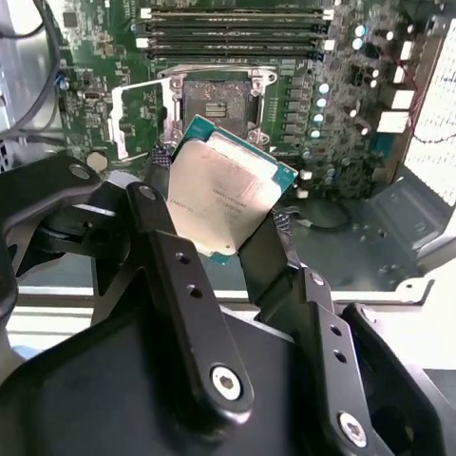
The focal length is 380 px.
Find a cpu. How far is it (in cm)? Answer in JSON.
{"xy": [232, 180], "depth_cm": 14.0}
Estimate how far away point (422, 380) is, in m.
0.092
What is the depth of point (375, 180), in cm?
34.8
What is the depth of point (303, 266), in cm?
12.7
